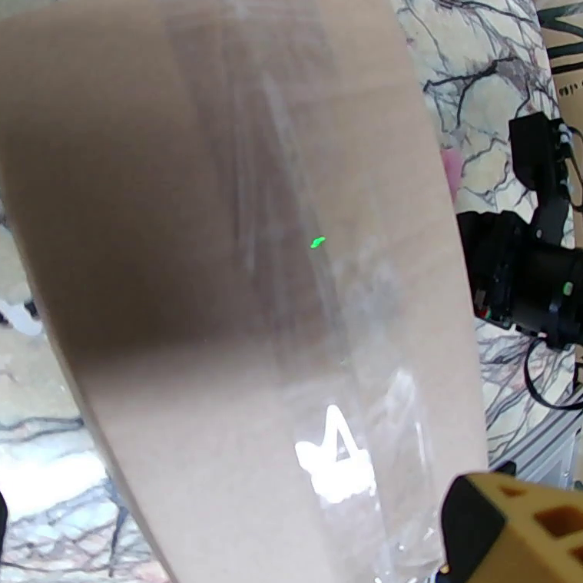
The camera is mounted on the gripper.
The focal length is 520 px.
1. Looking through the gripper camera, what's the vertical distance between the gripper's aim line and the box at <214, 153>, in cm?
up by 4.9 cm
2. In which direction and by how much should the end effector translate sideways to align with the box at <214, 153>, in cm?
right by 0.5 cm
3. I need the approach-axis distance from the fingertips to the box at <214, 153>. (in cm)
6.0 cm
